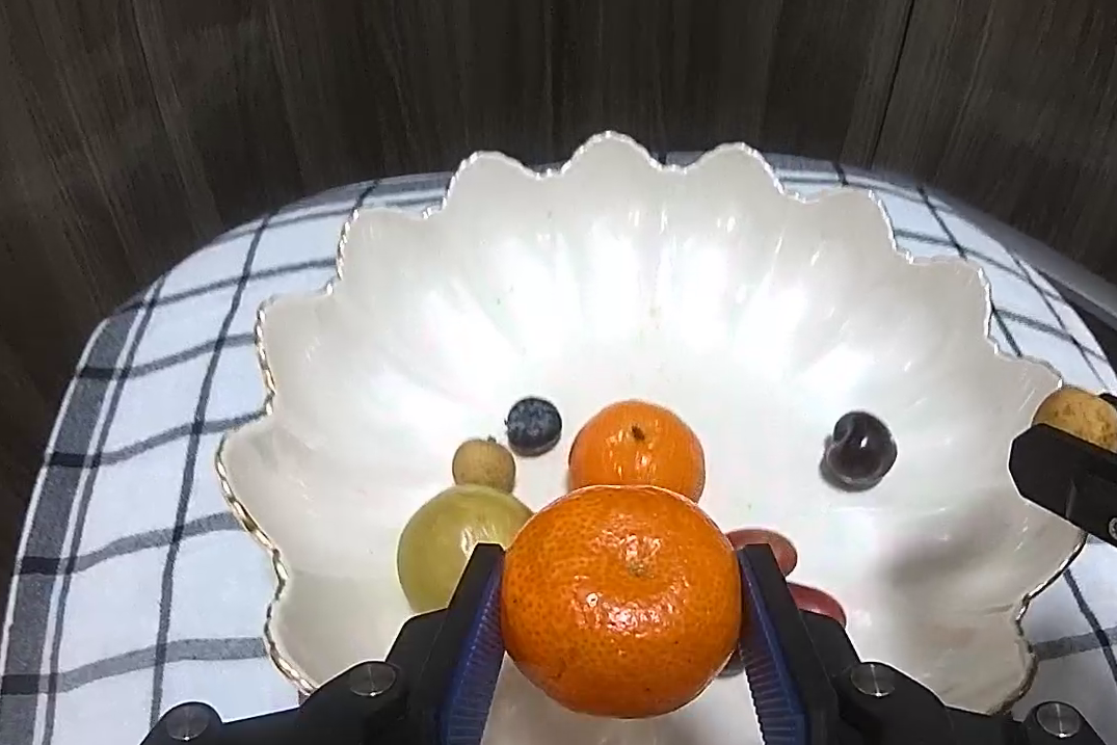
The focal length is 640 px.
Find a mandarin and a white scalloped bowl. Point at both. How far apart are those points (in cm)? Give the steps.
Mandarin: pixel (619, 599), depth: about 9.7 cm
White scalloped bowl: pixel (629, 270), depth: about 29.4 cm
Gap in the image plane: about 9.1 cm
Depth gap = 29.4 - 9.7 = 19.7 cm
Distance = sqrt(gap in the image plane^2 + depth gap^2) = sqrt(9.1^2 + 19.7^2) = 21.7 cm
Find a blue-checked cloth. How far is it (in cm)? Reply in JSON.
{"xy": [140, 521], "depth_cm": 20.8}
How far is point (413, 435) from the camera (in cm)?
23.8
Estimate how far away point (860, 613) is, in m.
0.20
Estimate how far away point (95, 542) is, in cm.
19.7
